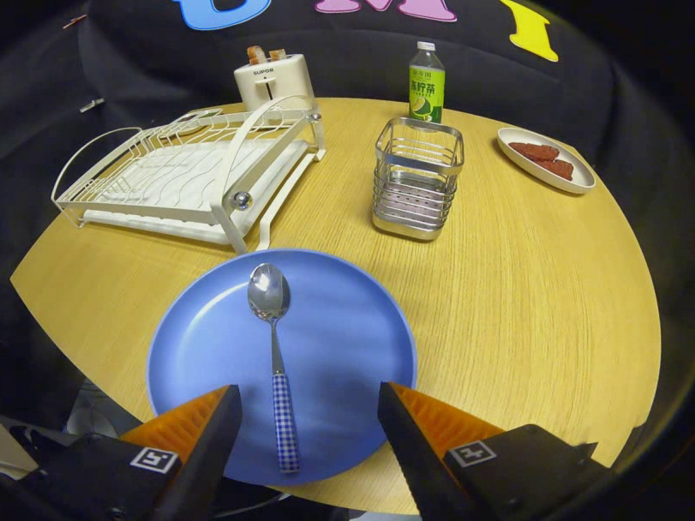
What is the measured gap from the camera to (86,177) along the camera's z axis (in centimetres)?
30.5

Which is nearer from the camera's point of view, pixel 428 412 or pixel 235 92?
pixel 428 412

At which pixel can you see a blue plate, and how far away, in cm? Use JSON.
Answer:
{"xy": [346, 344], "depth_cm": 19.4}

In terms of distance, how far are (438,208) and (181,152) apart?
463mm

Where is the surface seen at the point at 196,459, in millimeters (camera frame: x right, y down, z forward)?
(-48, 76, 60)

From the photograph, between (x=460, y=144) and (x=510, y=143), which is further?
(x=510, y=143)

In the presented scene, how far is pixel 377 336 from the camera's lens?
0.639 ft

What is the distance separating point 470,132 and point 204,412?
59.3 cm

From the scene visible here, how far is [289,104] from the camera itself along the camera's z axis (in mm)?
418

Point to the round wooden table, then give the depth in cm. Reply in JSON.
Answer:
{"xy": [526, 302], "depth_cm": 21.5}

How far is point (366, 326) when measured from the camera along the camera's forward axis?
0.20 metres

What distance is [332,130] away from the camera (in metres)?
0.45

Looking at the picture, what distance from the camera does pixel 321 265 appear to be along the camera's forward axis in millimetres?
229

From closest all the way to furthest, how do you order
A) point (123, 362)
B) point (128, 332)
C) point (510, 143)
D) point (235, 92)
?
point (123, 362), point (128, 332), point (510, 143), point (235, 92)

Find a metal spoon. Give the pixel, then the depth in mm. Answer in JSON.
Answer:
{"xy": [274, 336], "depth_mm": 200}

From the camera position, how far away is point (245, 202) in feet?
0.67

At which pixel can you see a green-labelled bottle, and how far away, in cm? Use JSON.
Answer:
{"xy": [426, 85], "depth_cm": 36.1}

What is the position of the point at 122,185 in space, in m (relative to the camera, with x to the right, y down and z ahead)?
(-0.409, -0.173, 0.380)

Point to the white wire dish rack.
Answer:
(188,177)

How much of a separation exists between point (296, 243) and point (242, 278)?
0.225 feet

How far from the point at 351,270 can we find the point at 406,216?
0.253ft

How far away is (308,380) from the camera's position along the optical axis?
0.18 metres

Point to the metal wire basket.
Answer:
(416, 179)
